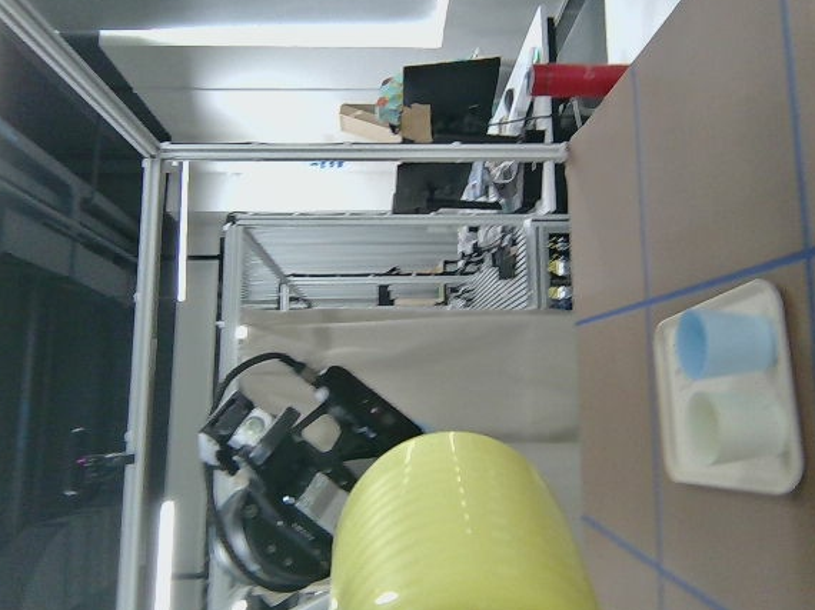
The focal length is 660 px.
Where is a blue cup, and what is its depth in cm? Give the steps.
Position in the image: (718, 343)
Edges: (677, 344), (775, 344)
Size in pixels = 775 - 677 = 98 px
Actual size ~ 10.0 cm
Distance from the camera = focal length * actual size / size in pixels = 660 * 10.0 / 98 = 67.3 cm
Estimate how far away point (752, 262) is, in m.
0.75
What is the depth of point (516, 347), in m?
2.00
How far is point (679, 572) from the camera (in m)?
0.93
